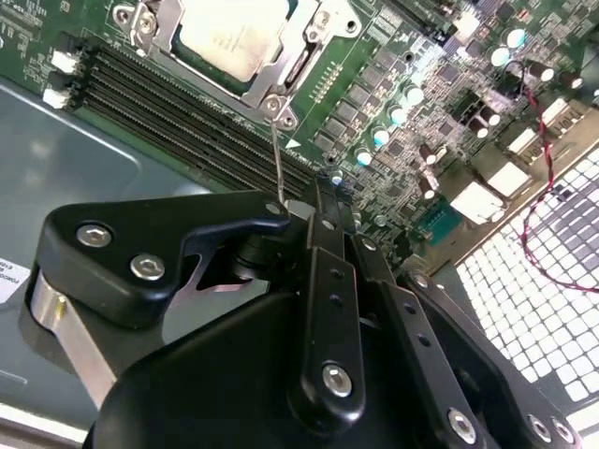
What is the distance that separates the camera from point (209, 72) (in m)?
0.186

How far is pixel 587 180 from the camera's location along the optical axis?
6.33 inches

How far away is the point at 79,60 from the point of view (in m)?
0.177

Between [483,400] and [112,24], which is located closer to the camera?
[483,400]

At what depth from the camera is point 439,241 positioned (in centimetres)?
22.5

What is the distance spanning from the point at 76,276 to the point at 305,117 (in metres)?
0.155

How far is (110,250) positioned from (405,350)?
0.063 m

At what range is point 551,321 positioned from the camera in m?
0.144

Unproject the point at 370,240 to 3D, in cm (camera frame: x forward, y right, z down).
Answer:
(12.7, 2.5, 0.6)

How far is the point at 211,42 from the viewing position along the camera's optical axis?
0.174 m

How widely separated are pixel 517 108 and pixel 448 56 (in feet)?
0.155

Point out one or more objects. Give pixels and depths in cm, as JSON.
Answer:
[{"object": "cpu cover", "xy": [255, 91], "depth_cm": 18.7}, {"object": "raised locking lever", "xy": [276, 154], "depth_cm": 20.8}]

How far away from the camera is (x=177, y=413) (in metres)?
0.053

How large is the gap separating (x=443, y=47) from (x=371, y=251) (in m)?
0.103

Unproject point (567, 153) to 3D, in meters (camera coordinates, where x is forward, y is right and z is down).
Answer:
(0.174, 0.128, -0.033)

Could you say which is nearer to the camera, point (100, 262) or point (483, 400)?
point (100, 262)

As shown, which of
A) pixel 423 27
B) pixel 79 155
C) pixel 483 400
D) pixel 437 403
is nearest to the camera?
pixel 437 403

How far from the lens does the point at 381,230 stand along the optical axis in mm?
239
